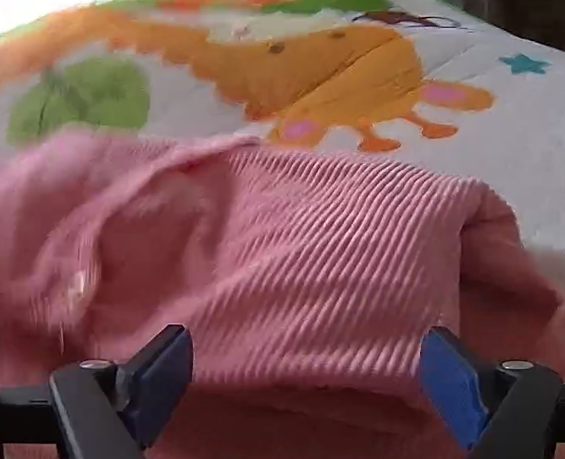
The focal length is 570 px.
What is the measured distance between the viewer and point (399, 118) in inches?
16.15

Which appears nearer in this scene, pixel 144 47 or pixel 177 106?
pixel 177 106

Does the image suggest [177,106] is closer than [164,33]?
Yes

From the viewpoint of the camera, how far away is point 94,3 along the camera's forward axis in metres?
0.68

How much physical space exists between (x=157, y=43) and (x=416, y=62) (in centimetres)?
25.2

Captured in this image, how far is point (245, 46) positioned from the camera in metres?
0.52

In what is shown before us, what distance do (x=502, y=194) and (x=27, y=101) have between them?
43.6 centimetres

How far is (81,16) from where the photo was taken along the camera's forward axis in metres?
0.62

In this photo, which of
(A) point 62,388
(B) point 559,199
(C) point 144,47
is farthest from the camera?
(C) point 144,47

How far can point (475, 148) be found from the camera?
0.36m

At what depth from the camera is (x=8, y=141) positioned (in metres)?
0.47

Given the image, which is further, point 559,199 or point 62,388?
point 559,199

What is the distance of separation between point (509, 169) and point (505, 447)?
0.967ft

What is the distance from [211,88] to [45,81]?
18.4 cm

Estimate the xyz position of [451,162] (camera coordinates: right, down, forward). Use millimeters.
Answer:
(106, -42, 348)

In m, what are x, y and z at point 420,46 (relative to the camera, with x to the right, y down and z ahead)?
(0.123, -0.164, 0.486)

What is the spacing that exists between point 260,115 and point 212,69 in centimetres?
8.4

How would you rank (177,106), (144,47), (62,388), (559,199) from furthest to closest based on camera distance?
(144,47)
(177,106)
(559,199)
(62,388)

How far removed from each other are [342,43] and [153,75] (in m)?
0.18

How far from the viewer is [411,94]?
438mm

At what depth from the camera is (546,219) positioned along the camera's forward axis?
28.5 cm

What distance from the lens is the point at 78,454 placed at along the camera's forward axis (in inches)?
2.70

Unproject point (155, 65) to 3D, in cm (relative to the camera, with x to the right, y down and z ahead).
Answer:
(-12.0, -15.3, 51.3)
